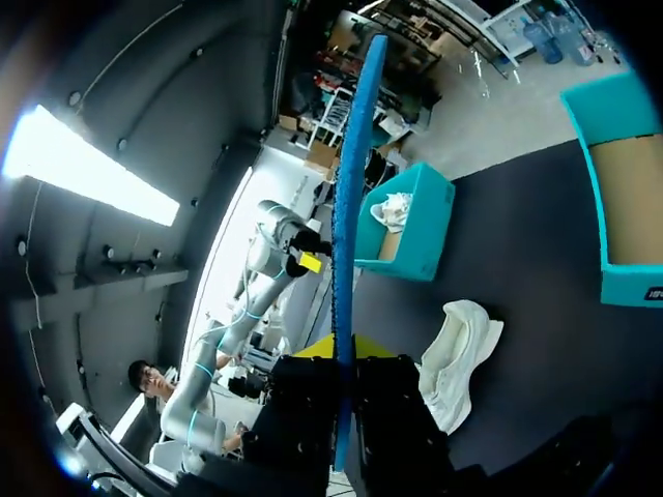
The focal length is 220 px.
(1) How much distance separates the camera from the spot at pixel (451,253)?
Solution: The depth is 51.4 centimetres.
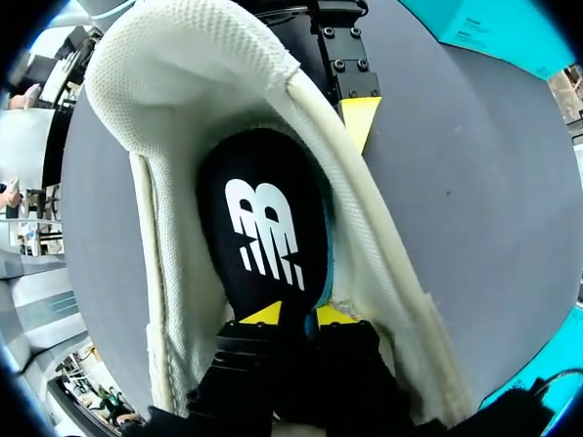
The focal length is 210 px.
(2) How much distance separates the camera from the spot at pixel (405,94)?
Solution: The depth is 11.4 centimetres.
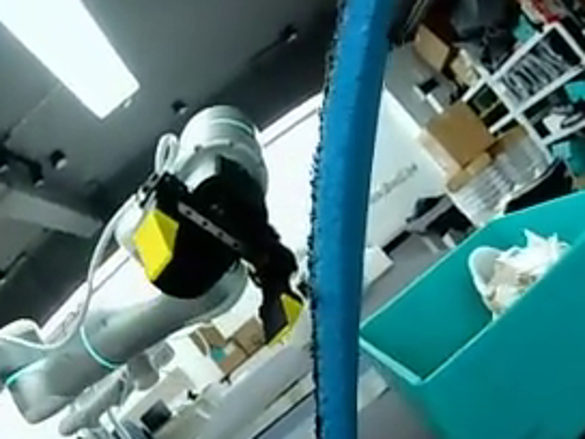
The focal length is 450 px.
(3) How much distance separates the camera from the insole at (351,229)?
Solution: The depth is 7.4 centimetres.
